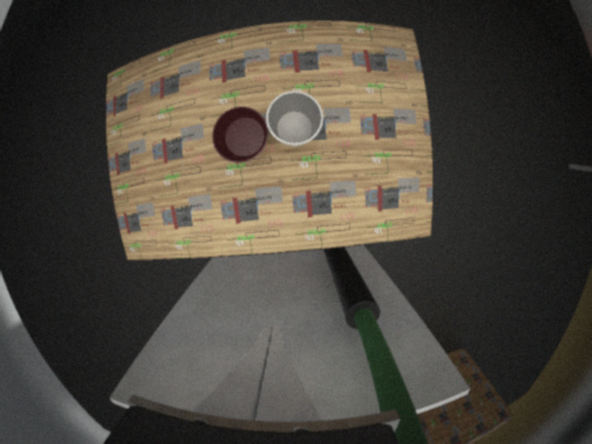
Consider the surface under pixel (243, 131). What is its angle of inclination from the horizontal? Approx. 0 deg.
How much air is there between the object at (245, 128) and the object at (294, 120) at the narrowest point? Approx. 0.3 inches.
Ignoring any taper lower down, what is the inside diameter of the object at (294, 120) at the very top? Approx. 3.2 inches.
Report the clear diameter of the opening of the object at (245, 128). Approx. 4.0 inches.
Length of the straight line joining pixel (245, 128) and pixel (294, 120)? Approx. 3.8 inches.
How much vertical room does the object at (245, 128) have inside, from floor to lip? Approx. 1.7 inches.
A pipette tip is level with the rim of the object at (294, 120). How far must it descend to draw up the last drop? Approx. 4.4 inches.
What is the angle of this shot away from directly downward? Approx. 14 deg.
